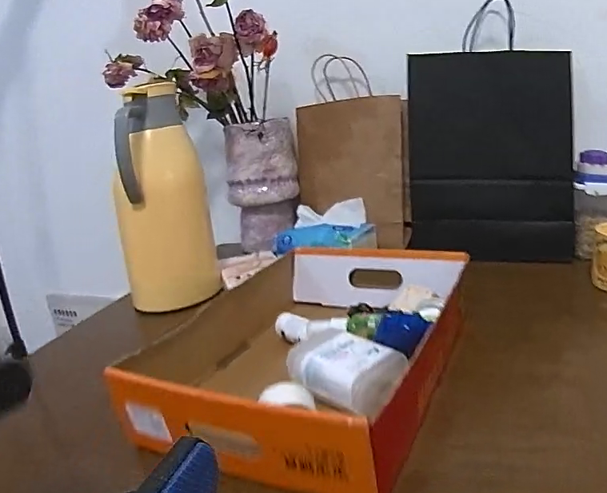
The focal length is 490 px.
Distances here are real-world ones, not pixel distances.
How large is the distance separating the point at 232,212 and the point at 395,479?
79.9cm

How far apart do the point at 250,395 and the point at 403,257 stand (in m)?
0.240

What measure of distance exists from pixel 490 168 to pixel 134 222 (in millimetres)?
508

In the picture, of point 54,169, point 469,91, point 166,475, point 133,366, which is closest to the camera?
point 166,475

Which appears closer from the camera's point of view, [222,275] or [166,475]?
[166,475]

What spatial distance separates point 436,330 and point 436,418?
7.0 centimetres

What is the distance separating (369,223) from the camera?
2.668ft

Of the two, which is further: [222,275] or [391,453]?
[222,275]

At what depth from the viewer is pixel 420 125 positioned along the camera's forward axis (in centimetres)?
71.3

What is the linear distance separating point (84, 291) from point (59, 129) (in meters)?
0.446

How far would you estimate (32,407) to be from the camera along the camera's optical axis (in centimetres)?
45.0

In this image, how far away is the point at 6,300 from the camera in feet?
3.090

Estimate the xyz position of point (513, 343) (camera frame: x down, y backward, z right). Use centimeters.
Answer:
(9.6, -44.9, 20.7)

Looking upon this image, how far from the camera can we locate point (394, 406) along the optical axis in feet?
0.934

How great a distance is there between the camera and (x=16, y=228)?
1.392 meters

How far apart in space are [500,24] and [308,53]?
1.134 feet

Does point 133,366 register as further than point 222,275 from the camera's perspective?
No

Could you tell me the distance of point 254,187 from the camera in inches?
33.40

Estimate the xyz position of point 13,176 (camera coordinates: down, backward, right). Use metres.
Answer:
(-0.233, -1.335, -0.917)

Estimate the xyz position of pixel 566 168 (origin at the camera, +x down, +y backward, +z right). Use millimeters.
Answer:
(-120, -631, 372)

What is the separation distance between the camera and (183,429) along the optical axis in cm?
32.7

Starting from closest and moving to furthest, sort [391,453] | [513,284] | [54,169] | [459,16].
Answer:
[391,453] < [513,284] < [459,16] < [54,169]

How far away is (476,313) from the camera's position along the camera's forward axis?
0.527 meters
